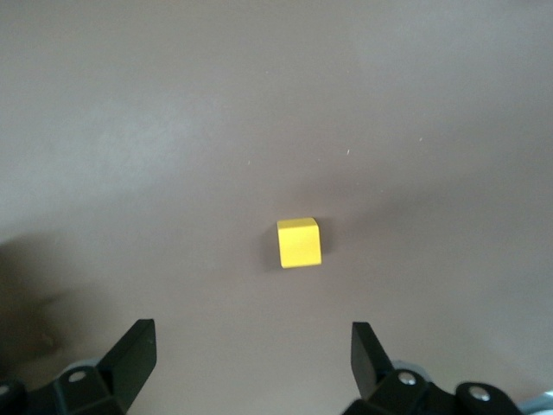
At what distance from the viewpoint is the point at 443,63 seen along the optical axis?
1.382 feet

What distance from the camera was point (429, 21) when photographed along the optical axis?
411 millimetres

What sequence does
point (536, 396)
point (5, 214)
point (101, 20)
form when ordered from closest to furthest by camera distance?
point (101, 20) → point (5, 214) → point (536, 396)

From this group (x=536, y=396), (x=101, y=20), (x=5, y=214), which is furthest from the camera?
(x=536, y=396)

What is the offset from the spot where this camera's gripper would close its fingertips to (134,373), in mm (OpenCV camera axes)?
(-45, 4, -36)

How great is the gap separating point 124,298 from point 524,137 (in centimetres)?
58.6

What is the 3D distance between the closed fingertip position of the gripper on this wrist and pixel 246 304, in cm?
31.9

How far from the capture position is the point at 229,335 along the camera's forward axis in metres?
0.48

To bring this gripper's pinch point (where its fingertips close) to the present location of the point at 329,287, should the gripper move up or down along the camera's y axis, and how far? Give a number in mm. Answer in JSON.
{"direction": "down", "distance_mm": 51}

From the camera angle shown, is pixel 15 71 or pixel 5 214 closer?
pixel 15 71

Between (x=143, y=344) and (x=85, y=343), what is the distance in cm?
42.5

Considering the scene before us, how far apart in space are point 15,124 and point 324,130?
15.34 inches

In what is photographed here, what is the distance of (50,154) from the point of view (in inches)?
16.67

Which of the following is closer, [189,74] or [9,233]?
[189,74]

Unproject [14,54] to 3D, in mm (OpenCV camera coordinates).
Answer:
(-319, -186, 401)

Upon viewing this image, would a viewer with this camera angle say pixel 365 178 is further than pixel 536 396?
No

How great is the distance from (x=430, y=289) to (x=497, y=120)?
246mm

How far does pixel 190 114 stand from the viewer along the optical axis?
0.42 m

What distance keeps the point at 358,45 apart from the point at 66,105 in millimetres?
372

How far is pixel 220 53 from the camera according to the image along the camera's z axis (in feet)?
1.34

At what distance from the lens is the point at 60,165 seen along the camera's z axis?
42.7 centimetres

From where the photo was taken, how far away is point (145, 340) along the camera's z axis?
0.457ft

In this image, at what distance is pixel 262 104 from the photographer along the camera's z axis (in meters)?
0.42

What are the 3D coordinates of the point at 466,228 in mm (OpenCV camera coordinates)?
(261, 28, 463)

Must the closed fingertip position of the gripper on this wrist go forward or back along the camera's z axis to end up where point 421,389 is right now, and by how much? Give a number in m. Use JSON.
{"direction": "back", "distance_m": 0.064}

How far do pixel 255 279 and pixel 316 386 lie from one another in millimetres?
194

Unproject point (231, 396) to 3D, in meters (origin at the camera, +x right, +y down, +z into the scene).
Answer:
(-0.071, 0.281, 0.498)
